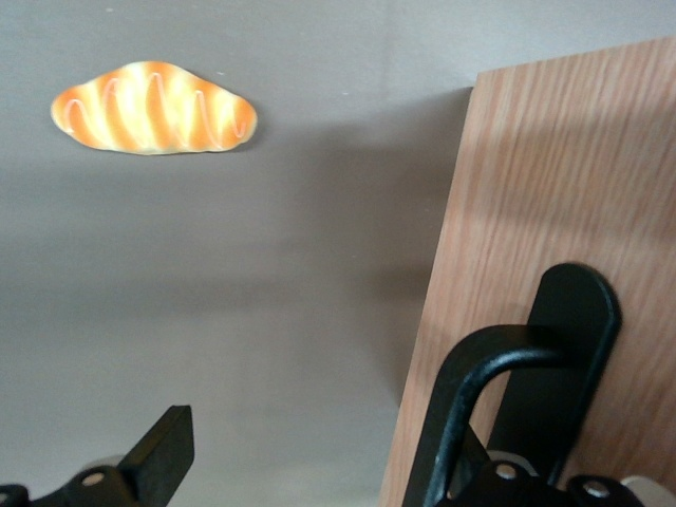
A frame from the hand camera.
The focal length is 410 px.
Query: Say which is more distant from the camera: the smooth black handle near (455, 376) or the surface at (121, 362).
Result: The farther one is the surface at (121, 362).
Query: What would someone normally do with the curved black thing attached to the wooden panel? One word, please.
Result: Pull
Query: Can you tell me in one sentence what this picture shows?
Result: A toy-like bread loaf lies on a grey surface near a wooden panel with a black fitting, with dark gripper fingers at the bottom edge.
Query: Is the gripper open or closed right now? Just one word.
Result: Open
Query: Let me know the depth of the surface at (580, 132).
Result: Roughly 0.152 meters.
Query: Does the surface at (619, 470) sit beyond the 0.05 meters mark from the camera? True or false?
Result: True.
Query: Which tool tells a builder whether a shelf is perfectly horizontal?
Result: A spirit level
